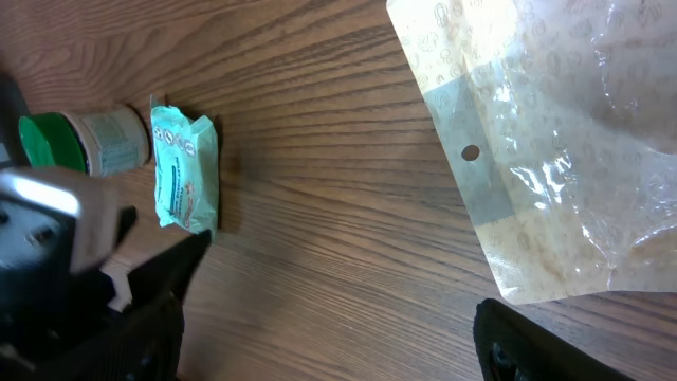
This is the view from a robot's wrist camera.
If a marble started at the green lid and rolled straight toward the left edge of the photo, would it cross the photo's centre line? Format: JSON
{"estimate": "no"}
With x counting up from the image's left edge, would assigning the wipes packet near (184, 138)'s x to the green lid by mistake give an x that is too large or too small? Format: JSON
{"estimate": "too large"}
